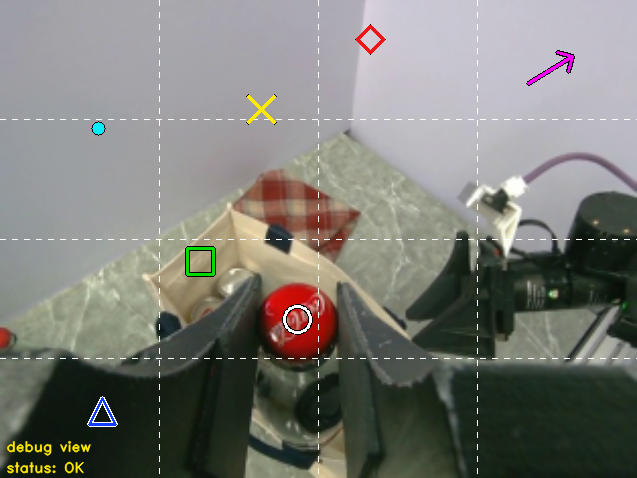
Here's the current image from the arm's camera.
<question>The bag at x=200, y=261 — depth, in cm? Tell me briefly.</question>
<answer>Roughly 50.7 centimetres.</answer>
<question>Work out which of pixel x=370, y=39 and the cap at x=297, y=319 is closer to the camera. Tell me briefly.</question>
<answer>The cap at x=297, y=319, by the look of it.</answer>
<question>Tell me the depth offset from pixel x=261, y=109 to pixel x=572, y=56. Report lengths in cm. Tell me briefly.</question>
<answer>About -22.0 centimetres.</answer>
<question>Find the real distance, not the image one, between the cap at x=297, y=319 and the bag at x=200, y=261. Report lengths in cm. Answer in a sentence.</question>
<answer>That's roughly 43.2 centimetres.</answer>
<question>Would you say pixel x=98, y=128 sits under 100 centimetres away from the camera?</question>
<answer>Yes</answer>
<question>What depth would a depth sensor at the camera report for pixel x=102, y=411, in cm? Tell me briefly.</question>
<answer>Close to 3.1 centimetres.</answer>
